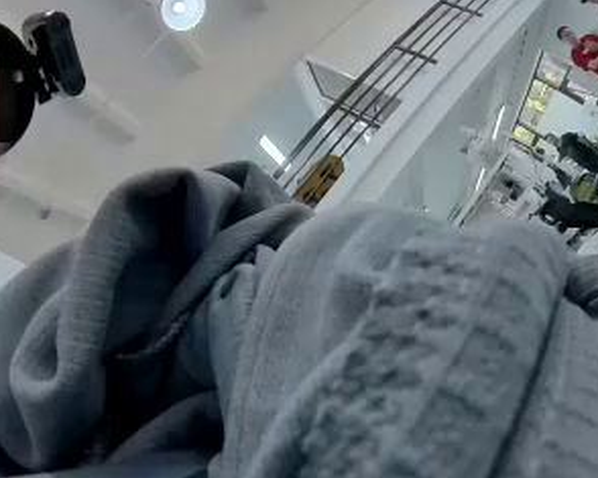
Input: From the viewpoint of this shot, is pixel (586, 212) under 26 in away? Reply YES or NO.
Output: NO.
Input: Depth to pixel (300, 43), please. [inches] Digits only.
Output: 193.3
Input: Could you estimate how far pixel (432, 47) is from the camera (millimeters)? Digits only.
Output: 3695
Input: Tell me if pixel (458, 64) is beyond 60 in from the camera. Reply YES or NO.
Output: YES.
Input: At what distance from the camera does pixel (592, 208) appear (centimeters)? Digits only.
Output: 131.2
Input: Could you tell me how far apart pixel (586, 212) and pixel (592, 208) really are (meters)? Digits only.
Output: 0.058
